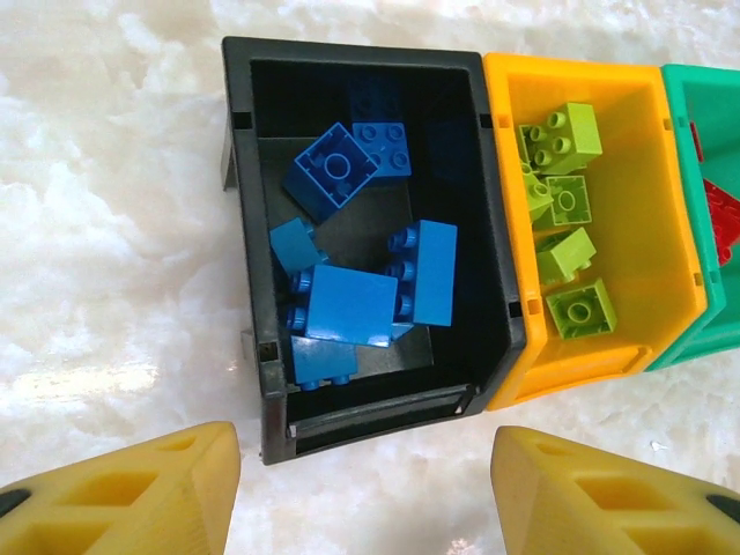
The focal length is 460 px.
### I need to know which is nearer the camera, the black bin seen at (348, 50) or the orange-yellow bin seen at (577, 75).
black bin

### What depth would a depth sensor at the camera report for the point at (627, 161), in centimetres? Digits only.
27.2

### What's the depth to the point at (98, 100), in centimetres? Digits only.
23.2

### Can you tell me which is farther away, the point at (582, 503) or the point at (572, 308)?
point at (572, 308)

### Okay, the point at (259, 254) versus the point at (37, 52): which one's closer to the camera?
point at (259, 254)

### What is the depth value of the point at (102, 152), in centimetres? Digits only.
23.0

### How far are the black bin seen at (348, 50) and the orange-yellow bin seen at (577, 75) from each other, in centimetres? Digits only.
12.5

